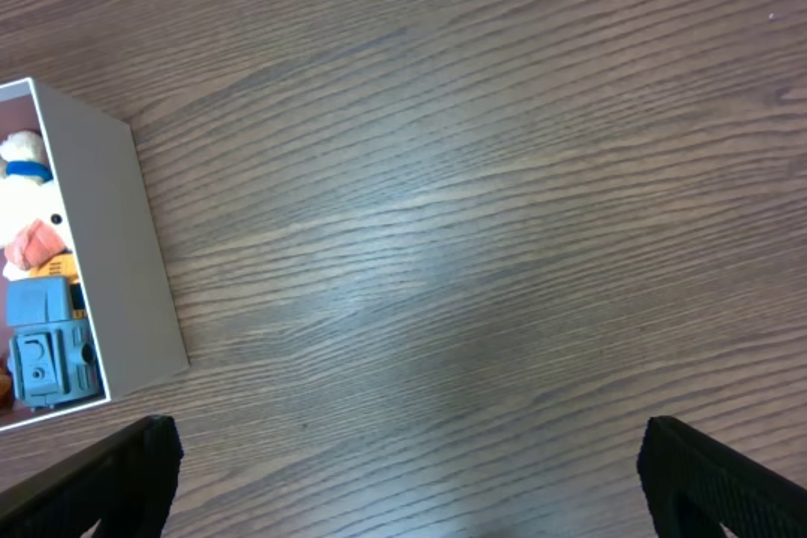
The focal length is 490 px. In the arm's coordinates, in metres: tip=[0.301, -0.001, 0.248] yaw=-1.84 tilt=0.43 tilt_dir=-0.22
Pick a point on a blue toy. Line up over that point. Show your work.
Blue toy: pixel (53, 365)
Spot straight below the gripper: (412, 315)
Gap right in the image ≈ -0.218 m
Gap up in the image ≈ -0.027 m
Image right, in the arm's axes = (cos(yaw), sin(yaw)) = (cos(-1.84), sin(-1.84)) = (-0.266, -0.964)
Image up, in the arm's axes = (-sin(yaw), cos(yaw)) = (0.964, -0.266)
Move = gap right · image right + gap up · image up = -0.218 · (-0.266, -0.964) + (-0.027) · (0.964, -0.266) = (0.032, 0.217) m
Goal = tip + move = (0.301, -0.001) + (0.032, 0.217) = (0.333, 0.216) m
Distance to move = √(0.032² + 0.217²) = 0.219 m
Lined up before moving (within 0.02 m)? 0.219 ≥ 0.02, so no
